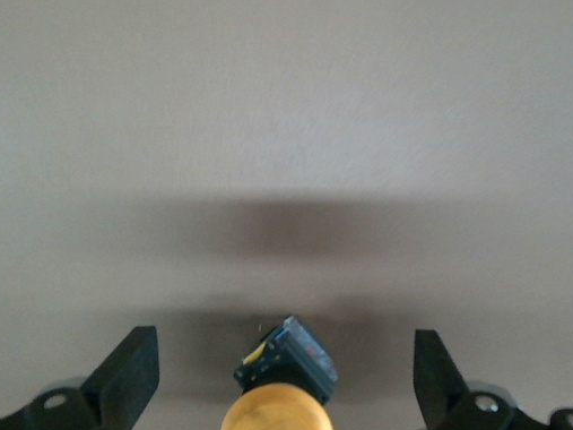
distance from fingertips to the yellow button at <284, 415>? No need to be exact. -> 1 in
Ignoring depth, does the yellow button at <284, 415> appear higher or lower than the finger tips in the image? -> lower
